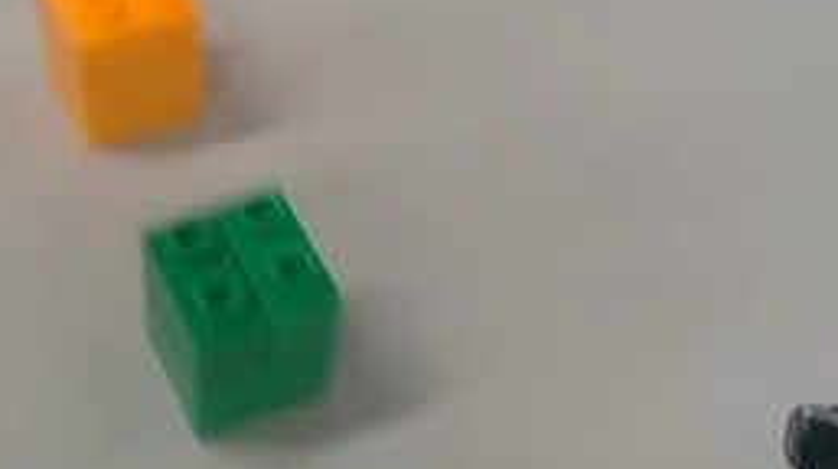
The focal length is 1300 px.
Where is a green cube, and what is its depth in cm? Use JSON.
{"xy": [242, 301], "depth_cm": 24.7}
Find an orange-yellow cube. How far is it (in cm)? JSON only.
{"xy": [119, 4], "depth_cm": 28.8}
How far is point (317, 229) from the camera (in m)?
0.297
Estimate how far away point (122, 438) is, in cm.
26.5
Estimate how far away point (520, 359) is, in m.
0.280
